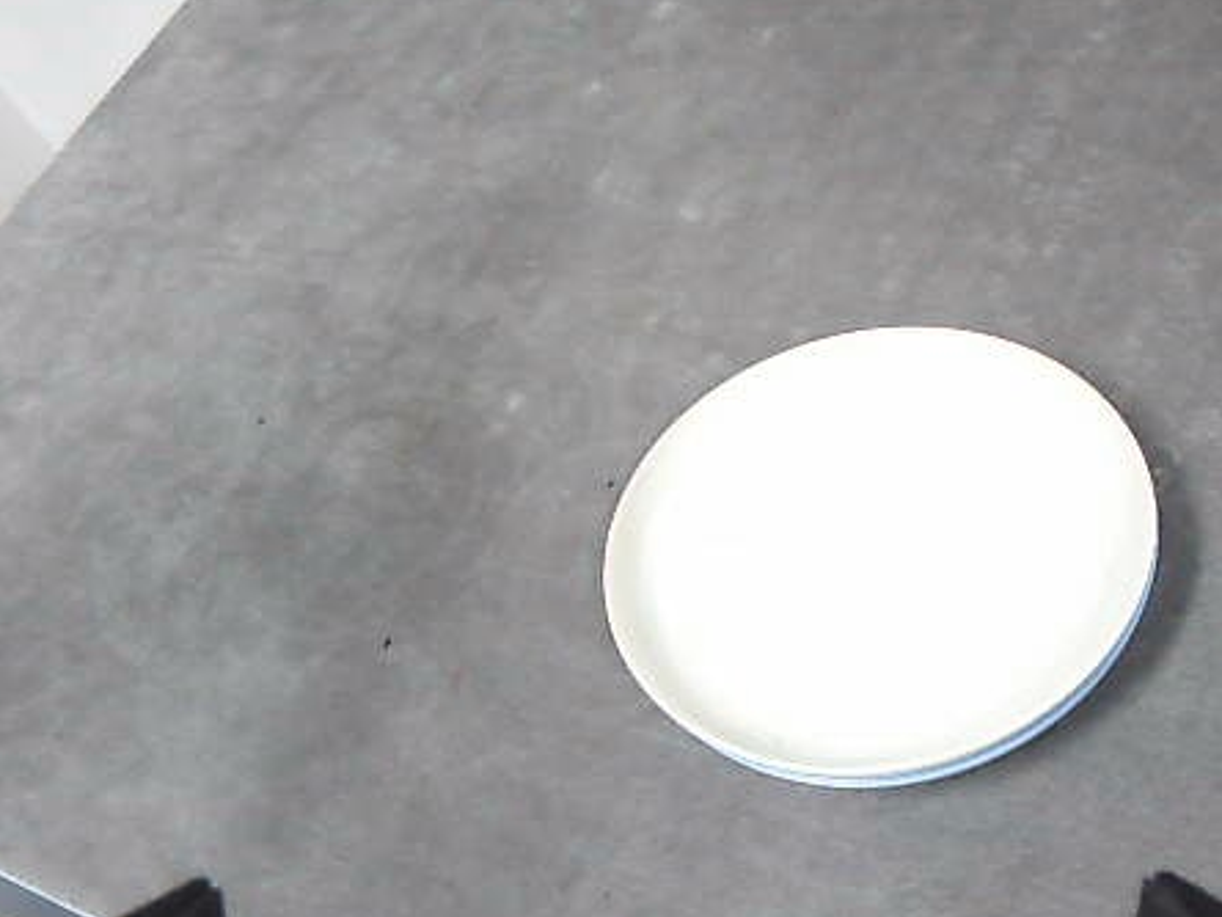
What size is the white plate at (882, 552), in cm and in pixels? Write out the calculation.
Real size ≈ 21.0 cm
Opposite edges: (606, 557), (1154, 557)
Size in pixels = 1154 - 606 = 548 px
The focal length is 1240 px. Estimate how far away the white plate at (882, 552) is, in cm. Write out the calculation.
Depth = focal length * real size / size in pixels = 1240 * 21.0 / 548 = 47.5 cm
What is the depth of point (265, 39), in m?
0.844
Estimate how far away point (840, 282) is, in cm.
56.9
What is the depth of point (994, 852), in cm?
41.9
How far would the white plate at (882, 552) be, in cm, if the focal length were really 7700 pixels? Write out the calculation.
Depth = focal length * real size / size in pixels = 7700 * 21.0 / 548 = 295.1 cm
